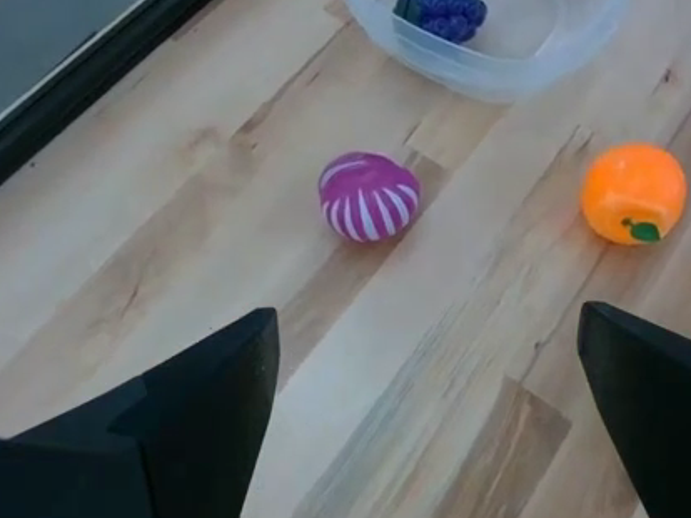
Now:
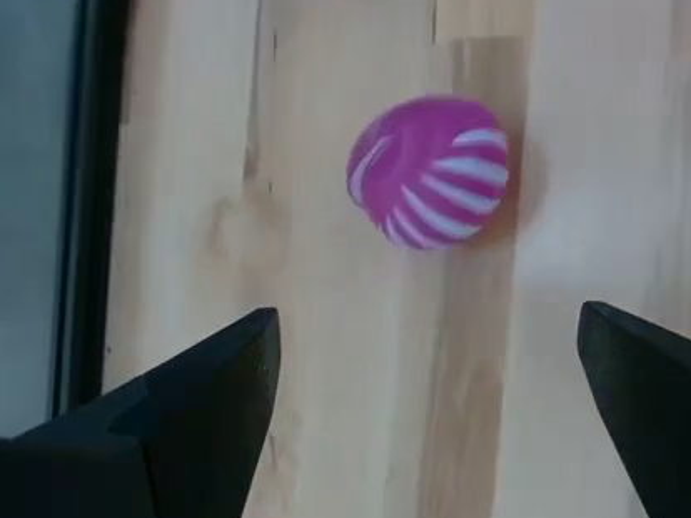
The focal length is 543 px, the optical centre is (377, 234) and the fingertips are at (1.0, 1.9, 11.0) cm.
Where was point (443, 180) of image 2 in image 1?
[382, 200]
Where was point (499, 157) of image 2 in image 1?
[411, 210]
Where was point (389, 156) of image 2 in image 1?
[360, 171]
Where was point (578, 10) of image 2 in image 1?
[480, 179]
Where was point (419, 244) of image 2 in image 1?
[344, 227]
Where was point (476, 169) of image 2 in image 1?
[400, 207]
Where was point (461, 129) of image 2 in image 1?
[405, 183]
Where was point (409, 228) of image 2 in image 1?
[346, 212]
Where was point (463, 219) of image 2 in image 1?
[377, 228]
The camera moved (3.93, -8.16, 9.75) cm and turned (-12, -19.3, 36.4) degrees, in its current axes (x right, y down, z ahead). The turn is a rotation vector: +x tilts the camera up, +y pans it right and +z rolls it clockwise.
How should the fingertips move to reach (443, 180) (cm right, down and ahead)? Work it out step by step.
Same point in image 1: (382, 200)
Lens distortion: small
Without the rotation = (382, 200) rotated by (12, 19.3, -36.4) degrees = (502, 28)
Shift in y = 28 - 180 = -152 px
Pixels from centre = 28 - 234 = -206 px
Depth = (focal length * move down - pixels from centre * move ahead) / shift = (543 * (-8.16) - (-206) * 9.75) / (-152) = (-4430.88 - (-2008.5)) / (-152) = -2422.38 / (-152) = 15.9 cm
Right of the camera = (x - centre x) * depth / focal length = (443 - 377) * 15.9 / 543 = 1.9 cm
Down from the camera = (y - centre y) * depth / focal length = (180 - 234) * 15.9 / 543 = -1.6 cm
Offset = (right, down, depth) - fingertips = (1.9, -1.6, 15.9) - (1.0, 1.9, 11.0) = (0.9, -3.5, 4.9) cm
Between the fingers? no
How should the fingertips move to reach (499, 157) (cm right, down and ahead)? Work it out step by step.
Same point in image 1: (411, 210)
Lens distortion: small
Without the rotation = (411, 210) rotated by (12, 19.3, -36.4) degrees = (536, 15)
Shift in y = 15 - 157 = -142 px
Pixels from centre = 15 - 234 = -219 px
Depth = (focal length * move down - pixels from centre * move ahead) / shift = (543 * (-8.16) - (-219) * 9.75) / (-142) = (-4430.88 - (-2135.25)) / (-142) = -2295.63 / (-142) = 16.2 cm
Right of the camera = (x - centre x) * depth / focal length = (499 - 377) * 16.2 / 543 = 3.6 cm
Down from the camera = (y - centre y) * depth / focal length = (157 - 234) * 16.2 / 543 = -2.3 cm
Offset = (right, down, depth) - fingertips = (3.6, -2.3, 16.2) - (1.0, 1.9, 11.0) = (2.6, -4.2, 5.2) cm
Between the fingers? no
